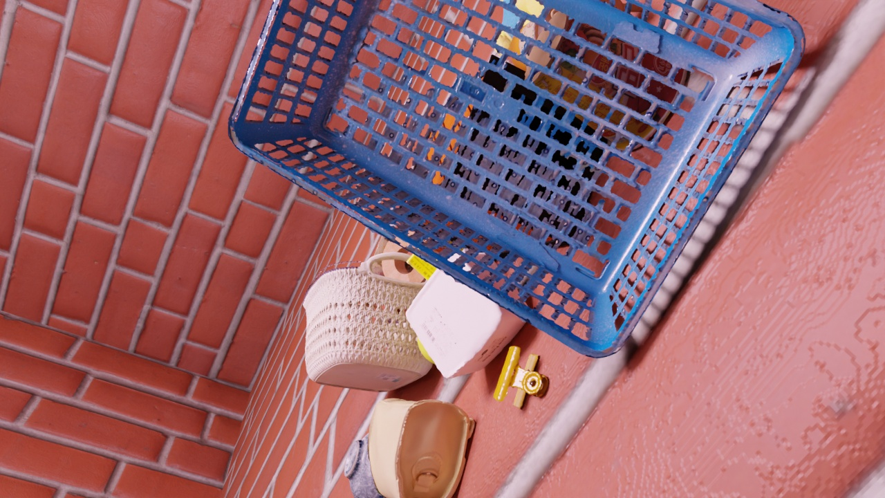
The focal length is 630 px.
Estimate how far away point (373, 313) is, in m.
0.81
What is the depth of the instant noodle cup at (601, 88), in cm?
56.1
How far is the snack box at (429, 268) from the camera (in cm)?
75.3
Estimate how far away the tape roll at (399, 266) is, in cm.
100.6
